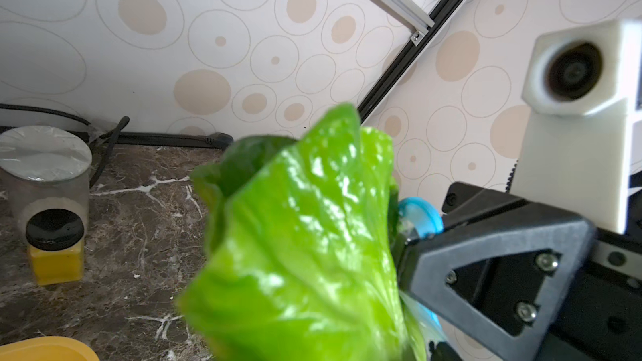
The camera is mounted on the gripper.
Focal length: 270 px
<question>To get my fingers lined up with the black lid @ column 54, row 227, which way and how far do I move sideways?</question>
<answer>Maybe 321 mm left.</answer>
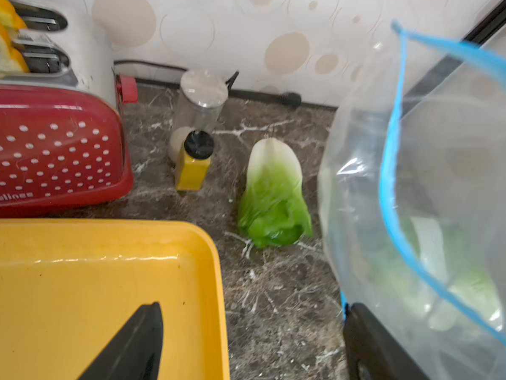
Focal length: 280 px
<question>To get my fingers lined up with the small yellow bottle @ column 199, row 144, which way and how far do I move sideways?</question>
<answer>Maybe 74 mm left.</answer>
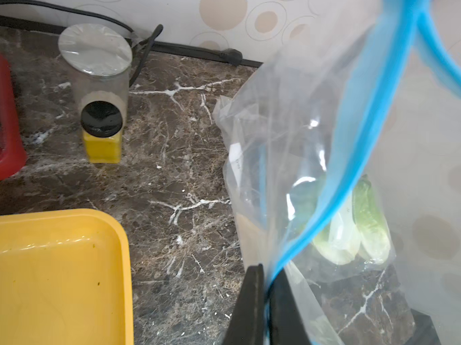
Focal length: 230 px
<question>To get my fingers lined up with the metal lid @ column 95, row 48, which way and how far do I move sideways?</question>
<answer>Maybe 193 mm left.</answer>
